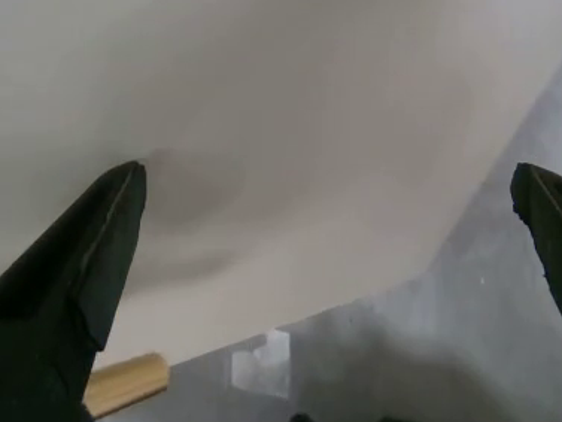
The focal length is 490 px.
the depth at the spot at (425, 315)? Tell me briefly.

I'd say 640 millimeters.

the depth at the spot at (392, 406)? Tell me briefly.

I'd say 658 millimeters.

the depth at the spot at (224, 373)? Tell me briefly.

I'd say 814 millimeters.

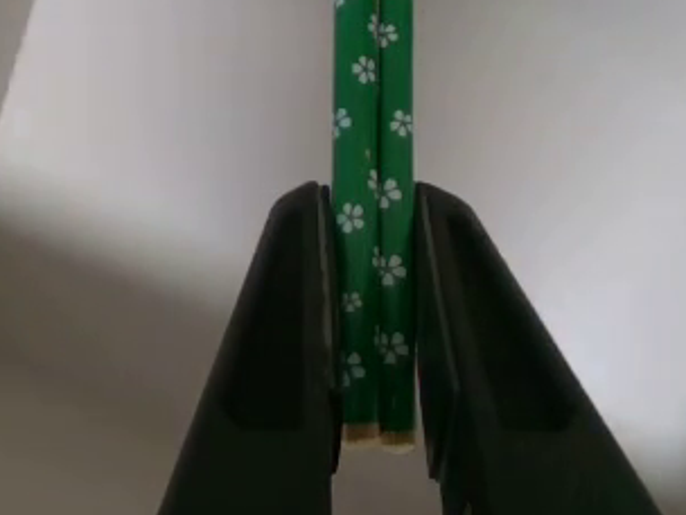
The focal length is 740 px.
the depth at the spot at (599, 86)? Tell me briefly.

I'd say 265 millimeters.

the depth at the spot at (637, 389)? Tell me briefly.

I'd say 293 millimeters.

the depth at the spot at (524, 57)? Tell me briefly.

I'd say 263 millimeters.

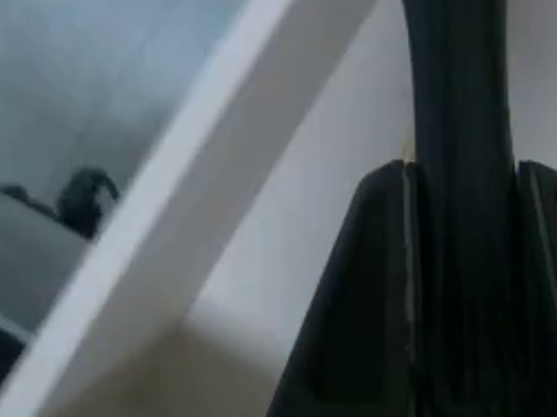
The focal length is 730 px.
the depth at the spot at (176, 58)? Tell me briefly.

I'd say 866 millimeters.

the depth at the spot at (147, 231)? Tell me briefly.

I'd say 336 millimeters.

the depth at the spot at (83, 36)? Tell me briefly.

I'd say 892 millimeters.

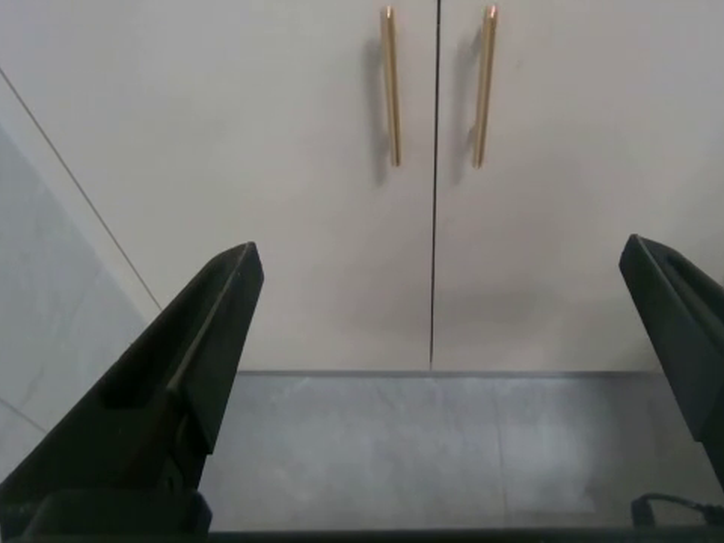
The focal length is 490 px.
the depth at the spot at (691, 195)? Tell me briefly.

I'd say 494 millimeters.

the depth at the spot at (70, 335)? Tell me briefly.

I'd say 588 millimeters.

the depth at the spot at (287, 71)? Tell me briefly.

I'd say 419 millimeters.

